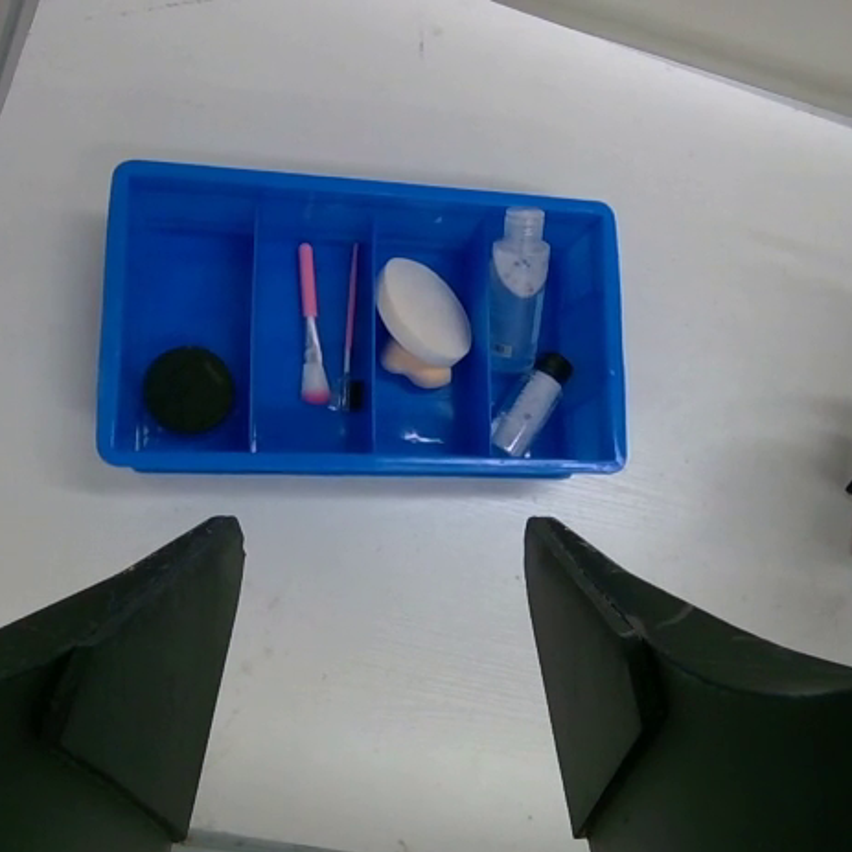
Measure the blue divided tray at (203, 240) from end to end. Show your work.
True size ≈ 35.0 cm
Opposite edges: (103, 314), (621, 335)
Apparent size = √((621 - 103)² + (335 - 314)²) = 518 px
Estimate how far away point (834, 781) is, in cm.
4.8
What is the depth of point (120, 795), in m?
0.090
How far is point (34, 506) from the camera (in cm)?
50.2
